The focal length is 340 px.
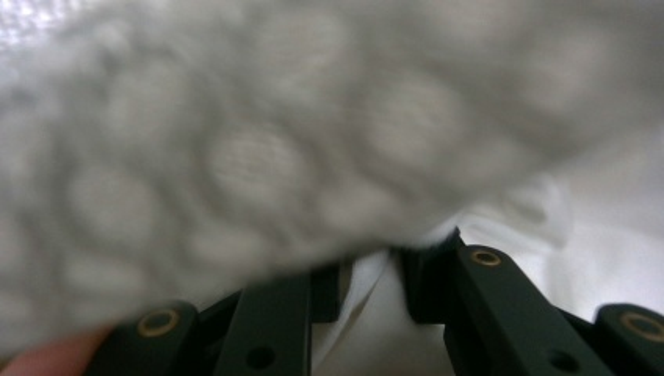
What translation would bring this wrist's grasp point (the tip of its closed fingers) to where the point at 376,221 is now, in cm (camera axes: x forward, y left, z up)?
(0.0, -0.5, -0.4)

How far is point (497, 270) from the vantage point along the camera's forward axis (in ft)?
0.246

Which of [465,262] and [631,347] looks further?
[465,262]

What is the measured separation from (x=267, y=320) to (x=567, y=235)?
0.400ft

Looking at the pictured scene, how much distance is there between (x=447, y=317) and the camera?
0.086 meters

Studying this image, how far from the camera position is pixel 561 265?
118 millimetres

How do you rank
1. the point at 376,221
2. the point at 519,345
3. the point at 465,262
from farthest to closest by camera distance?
1. the point at 376,221
2. the point at 465,262
3. the point at 519,345

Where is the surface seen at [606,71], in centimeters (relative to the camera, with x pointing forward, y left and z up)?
(14.4, -11.7, 5.0)

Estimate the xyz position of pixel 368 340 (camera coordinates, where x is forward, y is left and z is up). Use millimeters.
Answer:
(90, -10, -41)

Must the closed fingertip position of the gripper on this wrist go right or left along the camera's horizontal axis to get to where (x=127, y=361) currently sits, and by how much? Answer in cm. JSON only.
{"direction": "left", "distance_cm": 4.1}

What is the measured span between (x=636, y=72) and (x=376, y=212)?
13.2cm

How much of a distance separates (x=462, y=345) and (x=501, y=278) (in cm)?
1.7

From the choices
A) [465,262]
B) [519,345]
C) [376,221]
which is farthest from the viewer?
[376,221]

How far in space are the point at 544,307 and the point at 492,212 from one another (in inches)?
2.78

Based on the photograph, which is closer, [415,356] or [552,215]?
[415,356]

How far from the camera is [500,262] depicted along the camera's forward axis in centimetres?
7.8

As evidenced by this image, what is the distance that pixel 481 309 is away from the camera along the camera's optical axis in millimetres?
65

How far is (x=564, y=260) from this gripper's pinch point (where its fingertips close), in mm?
76

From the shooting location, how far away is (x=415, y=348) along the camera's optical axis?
8.9cm

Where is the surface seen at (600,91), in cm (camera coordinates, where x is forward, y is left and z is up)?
(14.2, -11.3, 4.1)

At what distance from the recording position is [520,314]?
2.38 inches

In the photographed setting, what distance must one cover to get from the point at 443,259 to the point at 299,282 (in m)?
0.037

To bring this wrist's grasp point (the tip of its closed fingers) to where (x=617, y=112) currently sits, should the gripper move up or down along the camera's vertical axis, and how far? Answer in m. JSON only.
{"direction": "up", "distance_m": 0.040}

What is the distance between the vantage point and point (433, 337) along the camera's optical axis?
91mm

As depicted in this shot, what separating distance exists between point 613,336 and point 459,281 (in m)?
0.028

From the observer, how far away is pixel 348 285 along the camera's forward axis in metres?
0.097

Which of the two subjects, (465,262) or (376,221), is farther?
(376,221)
